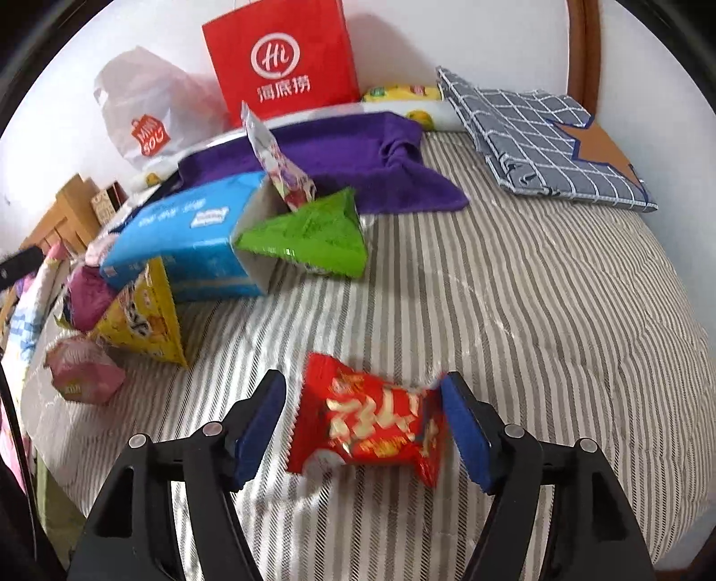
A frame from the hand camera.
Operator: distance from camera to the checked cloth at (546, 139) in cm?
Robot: 24.8 centimeters
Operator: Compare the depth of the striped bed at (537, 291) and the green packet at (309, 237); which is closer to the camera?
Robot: The green packet
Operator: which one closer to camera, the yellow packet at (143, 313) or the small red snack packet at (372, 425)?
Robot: The small red snack packet
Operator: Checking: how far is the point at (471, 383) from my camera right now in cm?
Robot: 12.6 centimeters
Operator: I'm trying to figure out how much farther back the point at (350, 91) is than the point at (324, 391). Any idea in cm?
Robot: 22.7 centimeters
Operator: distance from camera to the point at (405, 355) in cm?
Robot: 14.1 centimeters
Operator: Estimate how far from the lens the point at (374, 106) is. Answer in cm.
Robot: 32.0 centimeters
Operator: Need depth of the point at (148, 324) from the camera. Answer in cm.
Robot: 13.1 centimeters
